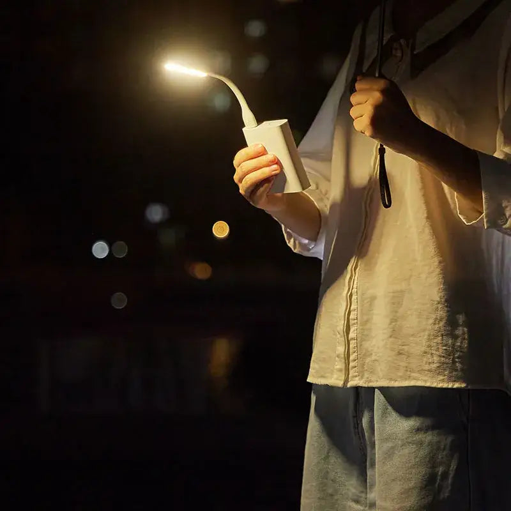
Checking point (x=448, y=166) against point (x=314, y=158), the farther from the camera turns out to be point (x=314, y=158).
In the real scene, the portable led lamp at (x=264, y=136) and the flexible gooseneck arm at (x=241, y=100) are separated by 0.08 m, point to point.
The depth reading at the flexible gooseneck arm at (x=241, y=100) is 1.30 m.
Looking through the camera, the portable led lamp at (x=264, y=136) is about 1.25 m away.
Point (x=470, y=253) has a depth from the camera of 1.20 m.
